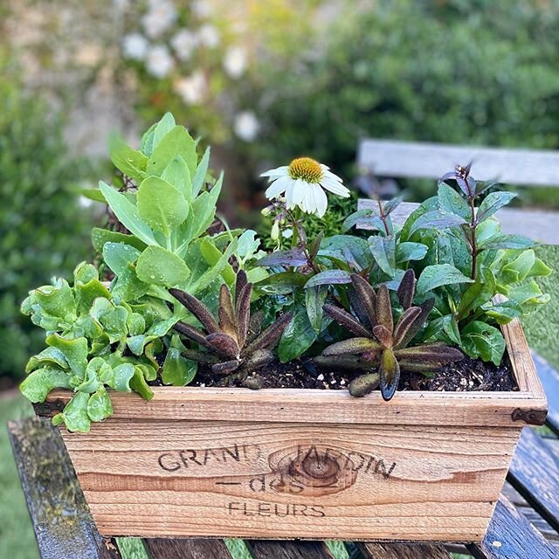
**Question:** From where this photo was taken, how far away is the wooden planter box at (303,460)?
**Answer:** Its depth is about 38.2 inches.

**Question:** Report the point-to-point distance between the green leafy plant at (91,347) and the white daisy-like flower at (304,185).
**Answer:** 9.1 inches or so.

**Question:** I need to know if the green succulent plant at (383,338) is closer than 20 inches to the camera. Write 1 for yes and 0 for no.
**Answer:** 0

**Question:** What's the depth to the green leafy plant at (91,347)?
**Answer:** Depth: 37.8 inches.

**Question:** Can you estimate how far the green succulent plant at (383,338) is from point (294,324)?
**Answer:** It's about 3.4 inches.

